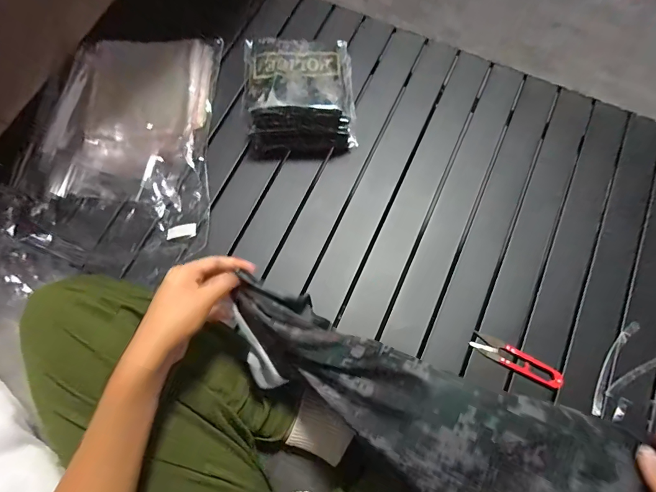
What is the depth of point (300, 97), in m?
0.52
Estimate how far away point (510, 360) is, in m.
0.49
